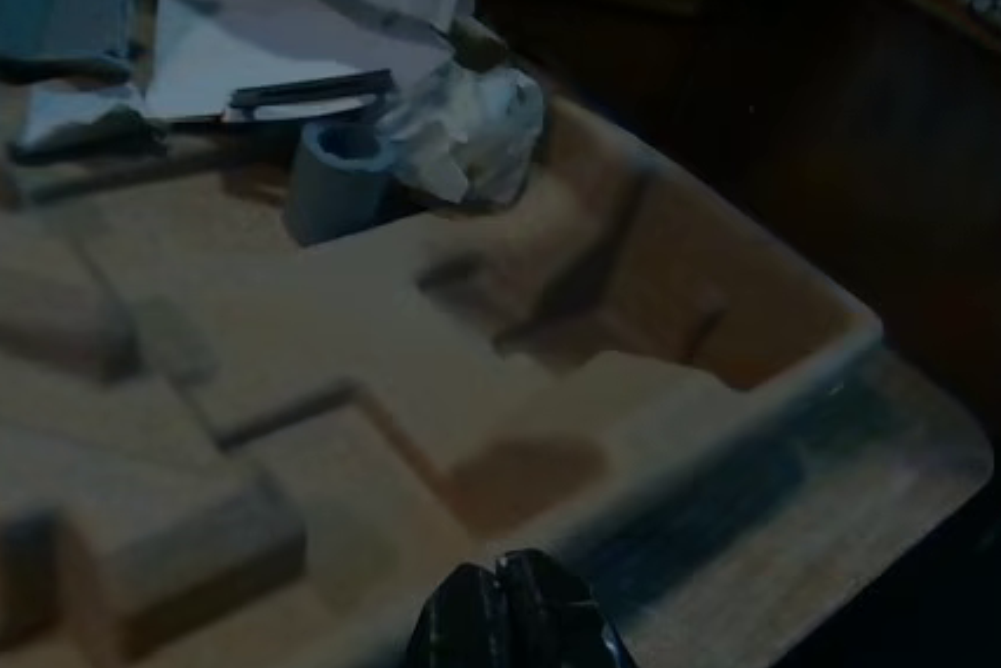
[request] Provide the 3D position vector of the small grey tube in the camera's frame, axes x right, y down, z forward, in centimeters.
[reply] [-2.3, -7.6, 26.5]
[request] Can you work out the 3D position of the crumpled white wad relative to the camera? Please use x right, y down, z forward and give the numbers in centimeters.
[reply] [1.2, -9.5, 27.6]
